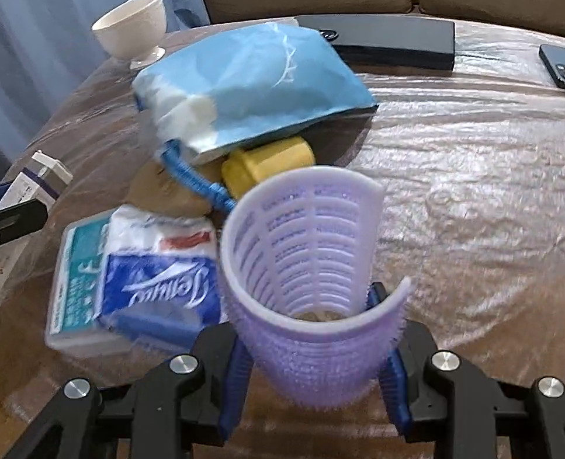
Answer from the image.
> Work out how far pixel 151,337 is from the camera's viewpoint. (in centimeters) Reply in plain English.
Pixel 151,337 sits about 14.5 cm away.
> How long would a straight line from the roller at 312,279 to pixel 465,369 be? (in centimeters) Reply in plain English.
It's about 5.5 cm.
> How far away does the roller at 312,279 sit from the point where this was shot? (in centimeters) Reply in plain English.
Its depth is about 11.2 cm.
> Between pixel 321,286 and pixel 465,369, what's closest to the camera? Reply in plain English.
The closer one is pixel 465,369.
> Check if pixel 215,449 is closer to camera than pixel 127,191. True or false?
True
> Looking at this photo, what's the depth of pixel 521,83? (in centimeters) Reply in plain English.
About 23.7 cm.
